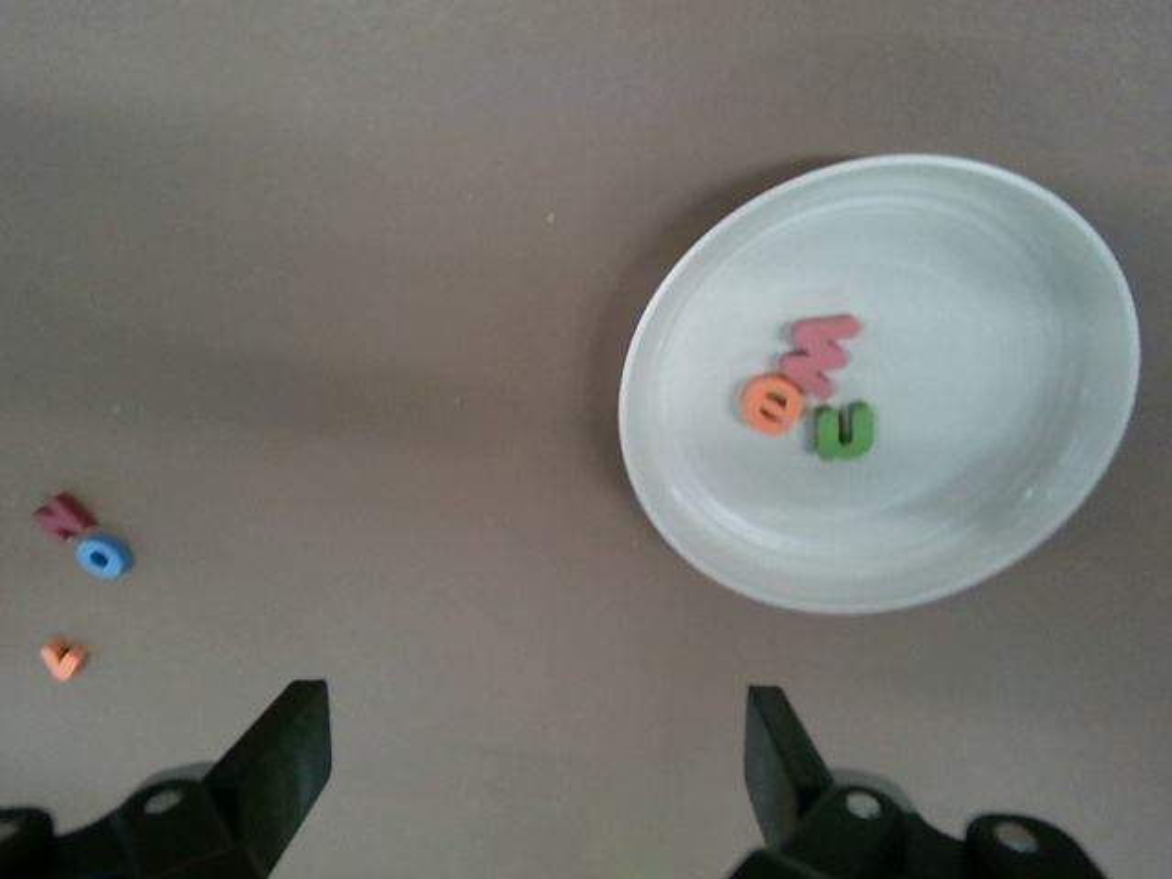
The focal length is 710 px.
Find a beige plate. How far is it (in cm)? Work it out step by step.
Location: (987, 295)
Edge pixels: (642, 502), (1118, 264)
Span in the image = √((1118 − 642)² + (502 − 264)²) = 532 px
Real span ≈ 19.8 cm
Depth = focal length × real span ÷ span in the image = 710 × 19.8 ÷ 532 = 26.4 cm
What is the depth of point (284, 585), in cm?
39.3
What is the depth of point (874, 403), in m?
0.30
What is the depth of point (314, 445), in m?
0.35
